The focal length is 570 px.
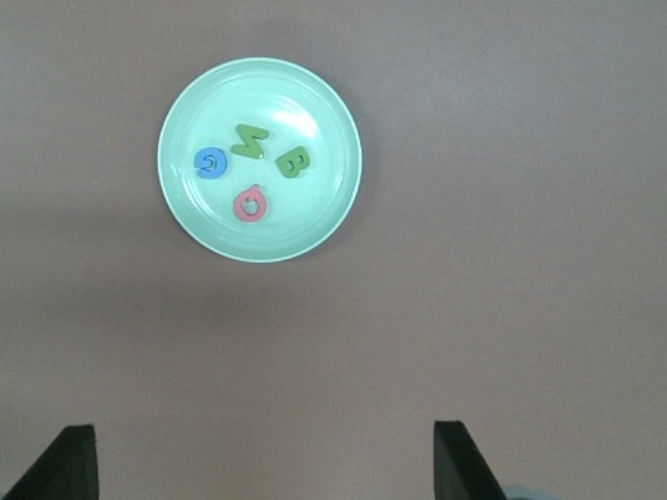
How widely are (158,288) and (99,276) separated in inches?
2.50

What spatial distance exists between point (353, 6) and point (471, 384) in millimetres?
410

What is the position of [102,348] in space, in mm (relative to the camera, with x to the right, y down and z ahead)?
(-248, 106, 604)

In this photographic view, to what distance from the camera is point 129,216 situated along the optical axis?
0.58 m

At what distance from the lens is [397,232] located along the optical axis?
0.59m

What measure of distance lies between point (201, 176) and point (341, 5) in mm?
218

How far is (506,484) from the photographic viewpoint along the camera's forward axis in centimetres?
64.9

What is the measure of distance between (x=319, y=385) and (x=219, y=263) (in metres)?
0.17

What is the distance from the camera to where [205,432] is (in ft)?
2.05

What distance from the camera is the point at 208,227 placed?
22.50 inches

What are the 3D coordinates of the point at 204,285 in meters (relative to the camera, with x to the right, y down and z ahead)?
(-0.136, 0.037, 0.595)

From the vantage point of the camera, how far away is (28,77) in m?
0.55

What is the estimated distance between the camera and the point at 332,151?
0.57 meters

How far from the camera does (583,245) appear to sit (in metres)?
0.60

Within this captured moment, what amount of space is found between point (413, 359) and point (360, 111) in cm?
26.6

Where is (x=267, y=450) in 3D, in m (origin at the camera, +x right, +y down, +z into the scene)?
(-0.073, 0.220, 0.632)

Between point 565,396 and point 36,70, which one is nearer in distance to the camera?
point 36,70

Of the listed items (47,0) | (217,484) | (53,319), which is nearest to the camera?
(47,0)

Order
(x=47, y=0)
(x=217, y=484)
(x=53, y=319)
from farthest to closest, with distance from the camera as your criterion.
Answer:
(x=217, y=484) → (x=53, y=319) → (x=47, y=0)

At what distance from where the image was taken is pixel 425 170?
1.908 feet

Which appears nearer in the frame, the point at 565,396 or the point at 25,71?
the point at 25,71

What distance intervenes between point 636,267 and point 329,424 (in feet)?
1.19

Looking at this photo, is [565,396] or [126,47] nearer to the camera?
[126,47]
